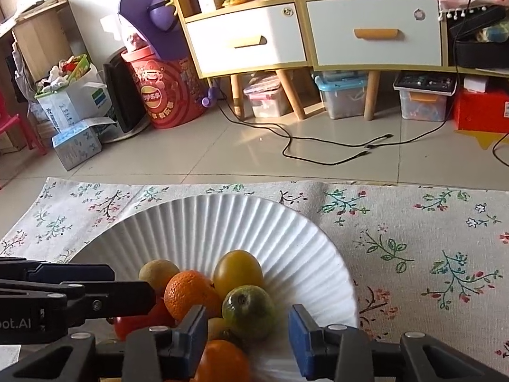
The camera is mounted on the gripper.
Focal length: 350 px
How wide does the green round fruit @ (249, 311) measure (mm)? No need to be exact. About 25 millimetres.
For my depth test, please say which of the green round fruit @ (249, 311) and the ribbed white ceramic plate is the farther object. The ribbed white ceramic plate.
